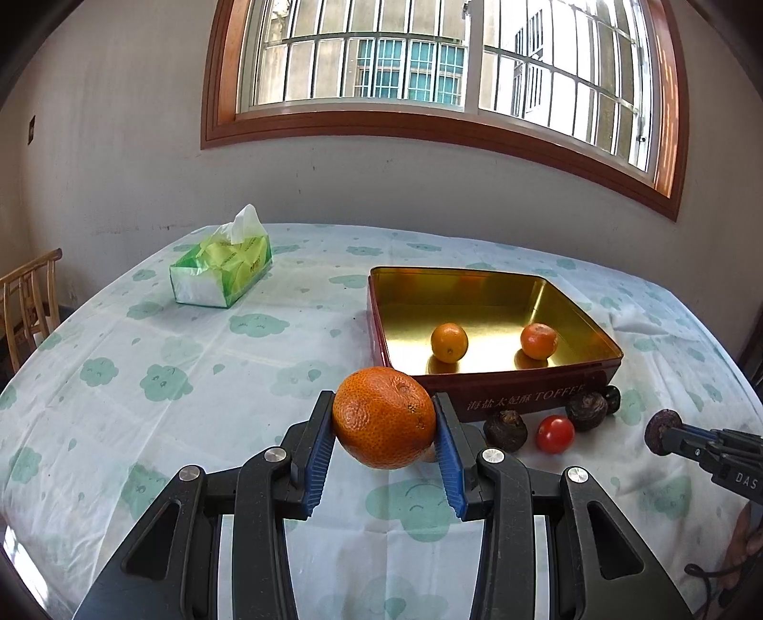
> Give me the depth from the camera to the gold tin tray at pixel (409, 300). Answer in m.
Its depth is about 0.354m.
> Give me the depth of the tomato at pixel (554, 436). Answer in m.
Its depth is about 0.176m.
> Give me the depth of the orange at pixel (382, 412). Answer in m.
Its depth is about 0.097m.
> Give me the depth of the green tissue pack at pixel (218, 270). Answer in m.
Its depth is about 0.300m.
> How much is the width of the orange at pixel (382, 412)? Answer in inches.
Maybe 1.5in.
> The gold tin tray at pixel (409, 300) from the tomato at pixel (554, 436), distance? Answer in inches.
Just about 9.0in.
